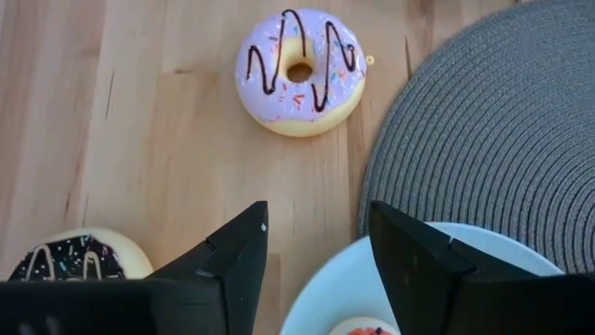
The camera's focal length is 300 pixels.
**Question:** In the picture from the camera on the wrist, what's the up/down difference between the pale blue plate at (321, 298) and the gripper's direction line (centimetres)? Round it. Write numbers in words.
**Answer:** eight centimetres down

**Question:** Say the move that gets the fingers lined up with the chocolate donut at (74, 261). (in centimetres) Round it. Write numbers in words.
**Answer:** thirteen centimetres left, then five centimetres down

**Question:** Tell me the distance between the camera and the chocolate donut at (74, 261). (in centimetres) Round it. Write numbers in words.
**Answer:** sixteen centimetres

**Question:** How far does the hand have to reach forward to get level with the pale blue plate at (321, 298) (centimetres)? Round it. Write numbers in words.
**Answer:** five centimetres

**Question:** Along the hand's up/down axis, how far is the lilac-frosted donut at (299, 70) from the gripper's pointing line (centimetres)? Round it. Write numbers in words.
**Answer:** five centimetres up

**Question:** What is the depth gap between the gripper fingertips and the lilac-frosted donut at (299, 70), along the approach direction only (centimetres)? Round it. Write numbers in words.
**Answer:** twelve centimetres

